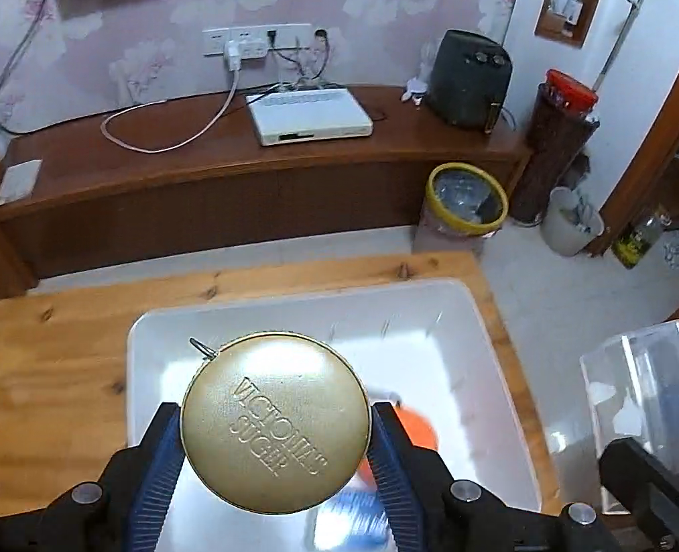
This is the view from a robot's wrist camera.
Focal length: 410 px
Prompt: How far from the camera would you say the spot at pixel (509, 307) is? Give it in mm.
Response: 1312 millimetres

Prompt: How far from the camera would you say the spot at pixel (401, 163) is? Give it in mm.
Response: 1185 millimetres

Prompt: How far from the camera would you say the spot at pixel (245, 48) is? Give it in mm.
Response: 1099 millimetres

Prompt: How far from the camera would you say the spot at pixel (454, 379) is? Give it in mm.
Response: 406 millimetres

